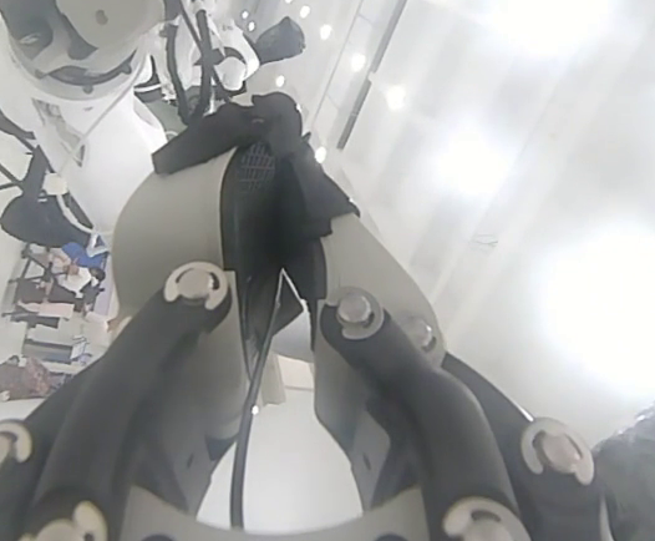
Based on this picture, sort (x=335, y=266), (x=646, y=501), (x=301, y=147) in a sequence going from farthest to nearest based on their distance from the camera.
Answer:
(x=646, y=501)
(x=301, y=147)
(x=335, y=266)

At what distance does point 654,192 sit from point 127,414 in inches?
171.14

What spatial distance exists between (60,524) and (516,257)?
16.328ft

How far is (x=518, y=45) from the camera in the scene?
15.323 ft

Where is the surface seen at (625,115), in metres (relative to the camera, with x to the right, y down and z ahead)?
(2.089, -1.134, 3.931)

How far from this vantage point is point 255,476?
483 millimetres

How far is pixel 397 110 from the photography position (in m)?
6.006

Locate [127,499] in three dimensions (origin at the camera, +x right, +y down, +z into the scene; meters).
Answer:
(-0.024, 0.026, 0.070)

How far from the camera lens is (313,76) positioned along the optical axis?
692.2 cm

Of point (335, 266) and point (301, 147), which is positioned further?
point (301, 147)

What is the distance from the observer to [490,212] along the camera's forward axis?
501.3cm

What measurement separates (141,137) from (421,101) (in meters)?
5.720

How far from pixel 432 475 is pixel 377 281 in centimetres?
3.8

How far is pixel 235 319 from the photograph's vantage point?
0.097 m

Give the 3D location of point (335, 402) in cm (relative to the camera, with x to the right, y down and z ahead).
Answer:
(0.1, 2.0, 9.8)

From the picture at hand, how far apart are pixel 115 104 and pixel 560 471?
339 millimetres

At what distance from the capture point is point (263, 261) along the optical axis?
0.394 feet

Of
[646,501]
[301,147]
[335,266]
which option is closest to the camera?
[335,266]

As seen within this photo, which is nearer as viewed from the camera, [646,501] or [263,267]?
[263,267]

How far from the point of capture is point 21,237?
3.290 metres

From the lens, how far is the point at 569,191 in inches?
170.16

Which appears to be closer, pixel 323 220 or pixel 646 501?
pixel 323 220

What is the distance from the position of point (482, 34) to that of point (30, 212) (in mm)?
4147
